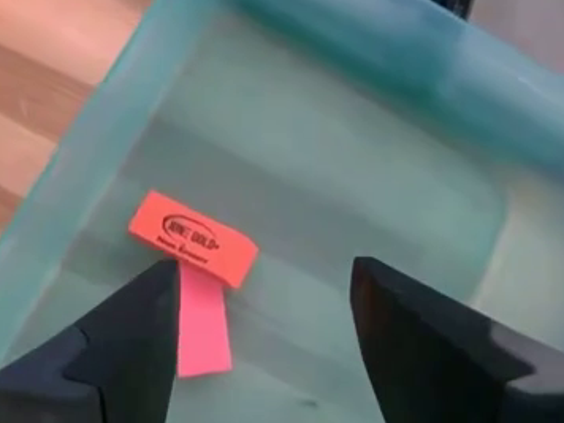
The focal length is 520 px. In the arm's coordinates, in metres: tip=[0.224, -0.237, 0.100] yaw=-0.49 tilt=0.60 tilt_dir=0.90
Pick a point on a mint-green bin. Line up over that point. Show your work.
Mint-green bin: at (306, 103)
Spot straight below the gripper: (219, 293)
Gap right in the image ≈ 0.040 m
Gap up in the image ≈ 0.086 m
Image right, in the arm's axes = (cos(yaw), sin(yaw)) = (cos(-0.49), sin(-0.49)) = (0.882, -0.471)
Image up, in the arm's axes = (-sin(yaw), cos(yaw)) = (0.471, 0.882)
Move = gap right × image right + gap up × image up = 0.040 × (0.882, -0.471) + 0.086 × (0.471, 0.882) = (0.076, 0.057) m
Target = tip + move = (0.224, -0.237) + (0.076, 0.057) = (0.300, -0.180) m
Distance to move = √(0.076² + 0.057²) = 0.095 m
Lined up before the move (within 0.02 m)? 0.095 ≥ 0.02, so no
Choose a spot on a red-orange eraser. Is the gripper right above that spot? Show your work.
Red-orange eraser: at (205, 244)
Spot straight below the gripper: (219, 293)
Gap right in the image ≈ -0.007 m
Gap up in the image ≈ 0.019 m
Image right, in the arm's axes = (cos(yaw), sin(yaw)) = (cos(-0.49), sin(-0.49)) = (0.882, -0.471)
Image up, in the arm's axes = (-sin(yaw), cos(yaw)) = (0.471, 0.882)
Move = gap right × image right + gap up × image up = -0.007 × (0.882, -0.471) + 0.019 × (0.471, 0.882) = (0.003, 0.020) m
Target = tip + move = (0.224, -0.237) + (0.003, 0.020) = (0.227, -0.217) m
Distance to move = √(0.003² + 0.020²) = 0.02022 m
Lined up (within 0.02 m)? 0.02022 ≥ 0.02, so no
